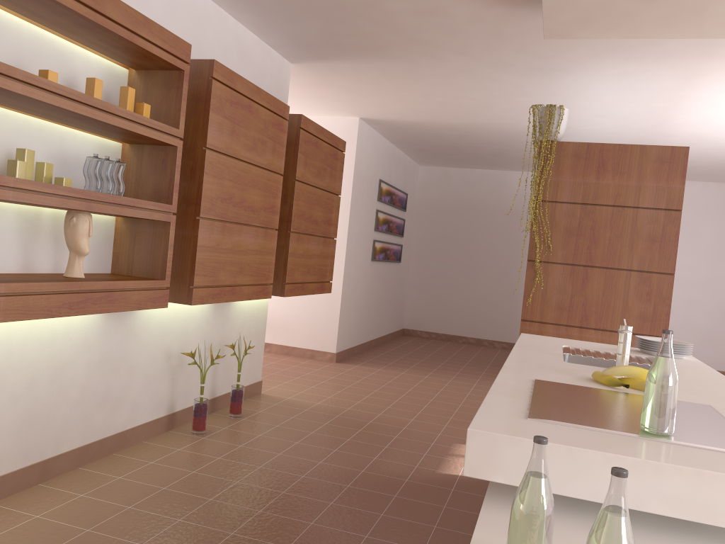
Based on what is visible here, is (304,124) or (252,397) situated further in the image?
(252,397)

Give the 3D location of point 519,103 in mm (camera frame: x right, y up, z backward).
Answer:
(1291, 1391, -5171)

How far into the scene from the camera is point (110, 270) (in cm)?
292

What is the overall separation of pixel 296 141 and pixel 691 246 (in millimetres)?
6223

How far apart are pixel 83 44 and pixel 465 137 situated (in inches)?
191

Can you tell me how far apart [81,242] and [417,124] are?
446 cm

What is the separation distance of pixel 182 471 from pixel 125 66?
6.31ft

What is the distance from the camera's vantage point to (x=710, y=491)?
1167mm

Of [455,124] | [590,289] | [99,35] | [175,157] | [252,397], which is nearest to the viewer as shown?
[99,35]

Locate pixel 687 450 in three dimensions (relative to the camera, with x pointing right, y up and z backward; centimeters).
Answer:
(67, -37, -130)

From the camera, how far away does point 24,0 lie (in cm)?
212

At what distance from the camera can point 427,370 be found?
6.52m

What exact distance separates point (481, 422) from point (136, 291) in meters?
1.79

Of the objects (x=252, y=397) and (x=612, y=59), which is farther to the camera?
(x=252, y=397)

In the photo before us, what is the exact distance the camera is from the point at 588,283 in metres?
4.07

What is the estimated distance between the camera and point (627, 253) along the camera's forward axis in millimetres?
4004

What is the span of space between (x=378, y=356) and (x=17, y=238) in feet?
16.5

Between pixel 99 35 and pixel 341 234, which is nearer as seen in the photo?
pixel 99 35

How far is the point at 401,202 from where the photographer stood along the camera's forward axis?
27.3 feet

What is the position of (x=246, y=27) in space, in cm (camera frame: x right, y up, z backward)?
(-74, 156, -401)

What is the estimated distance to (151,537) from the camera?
7.70 feet

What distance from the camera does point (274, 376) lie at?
5.44 metres

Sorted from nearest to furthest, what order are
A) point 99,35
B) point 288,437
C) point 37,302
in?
point 37,302 → point 99,35 → point 288,437
